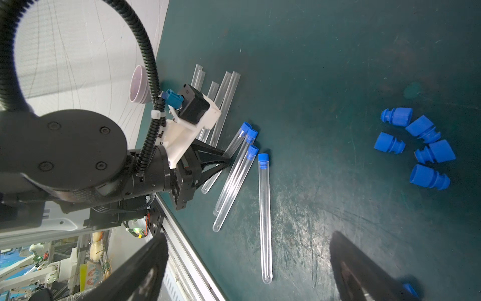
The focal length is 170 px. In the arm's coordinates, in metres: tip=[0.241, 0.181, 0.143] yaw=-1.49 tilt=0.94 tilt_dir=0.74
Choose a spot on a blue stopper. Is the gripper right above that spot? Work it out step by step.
Blue stopper: pixel (388, 144)
Going straight down, the gripper lands at: (323, 216)
Error right in the image: about 0.070 m
Error up in the image: about 0.066 m
Image right, in the arm's axes = (cos(yaw), sin(yaw)) = (cos(-1.49), sin(-1.49)) = (0.081, -0.997)
Image up, in the arm's axes = (-sin(yaw), cos(yaw)) = (0.997, 0.081)
Move = error right * image right + error up * image up = 0.070 * (0.081, -0.997) + 0.066 * (0.997, 0.081) = (0.071, -0.064) m
Goal = tip + move = (0.241, 0.181) + (0.071, -0.064) = (0.312, 0.117) m
Distance to move = sqrt(0.071^2 + (-0.064)^2) = 0.096 m
Lined up (within 0.02 m)? 0.096 >= 0.02, so no
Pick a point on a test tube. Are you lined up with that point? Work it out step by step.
Test tube: pixel (252, 149)
Going straight down, the gripper lands at: (323, 216)
Error right in the image: about -0.093 m
Error up in the image: about 0.084 m
Image right, in the arm's axes = (cos(yaw), sin(yaw)) = (cos(-1.49), sin(-1.49)) = (0.081, -0.997)
Image up, in the arm's axes = (-sin(yaw), cos(yaw)) = (0.997, 0.081)
Move = error right * image right + error up * image up = -0.093 * (0.081, -0.997) + 0.084 * (0.997, 0.081) = (0.076, 0.100) m
Goal = tip + move = (0.241, 0.181) + (0.076, 0.100) = (0.317, 0.281) m
Distance to move = sqrt(0.076^2 + 0.100^2) = 0.126 m
Lined up (within 0.02 m)? 0.126 >= 0.02, so no
